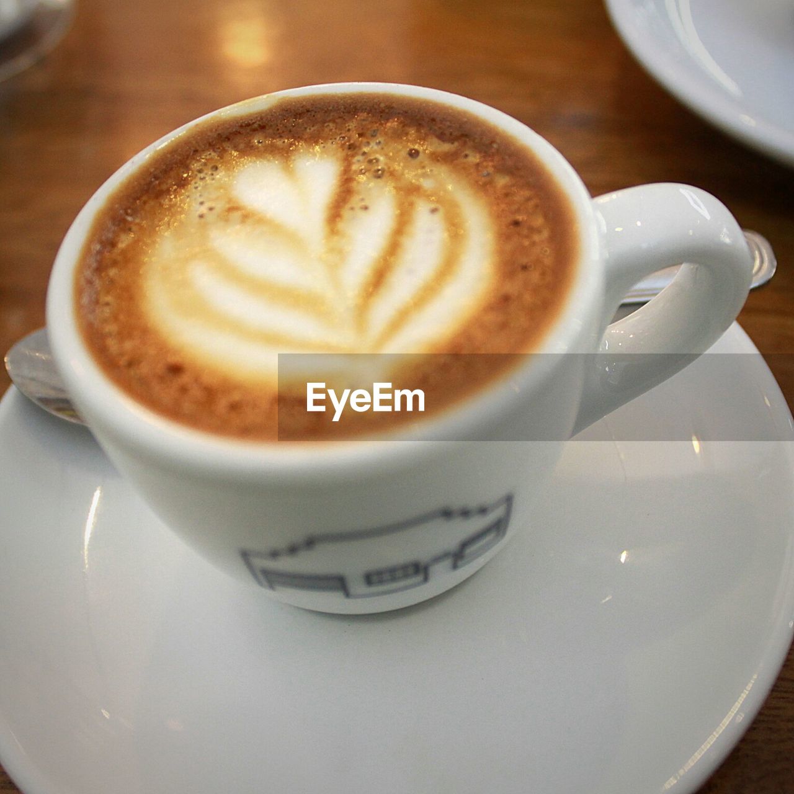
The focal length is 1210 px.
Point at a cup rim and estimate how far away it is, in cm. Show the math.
Pixel: (320, 455)
Opposite edges: (70, 388), (602, 268)
Size in pixels = sqrt((602 - 70)^2 + (388 - 268)^2) = 545 px
Actual size: about 7.9 cm
Distance from the camera = focal length * actual size / size in pixels = 1210 * 7.9 / 545 = 17.5 cm
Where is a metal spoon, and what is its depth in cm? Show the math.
Pixel: (54, 396)
Opposite edges: (16, 379), (771, 262)
Size in pixels = sqrt((771 - 16)^2 + (379 - 262)^2) = 764 px
Actual size: about 15.4 cm
Distance from the camera = focal length * actual size / size in pixels = 1210 * 15.4 / 764 = 24.4 cm
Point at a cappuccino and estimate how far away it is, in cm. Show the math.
Pixel: (321, 258)
Opposite edges: (79, 303), (570, 215)
Size in pixels = sqrt((570 - 79)^2 + (303 - 215)^2) = 499 px
Actual size: about 8.0 cm
Distance from the camera = focal length * actual size / size in pixels = 1210 * 8.0 / 499 = 19.4 cm
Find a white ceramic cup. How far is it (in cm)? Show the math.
Pixel: (423, 474)
Opposite edges: (161, 517), (747, 269)
Size in pixels = sqrt((747 - 161)^2 + (517 - 269)^2) = 636 px
Actual size: about 9.7 cm
Distance from the camera = focal length * actual size / size in pixels = 1210 * 9.7 / 636 = 18.5 cm
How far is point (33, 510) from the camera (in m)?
0.23
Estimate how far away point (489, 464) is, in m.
0.18
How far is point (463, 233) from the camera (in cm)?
19.3
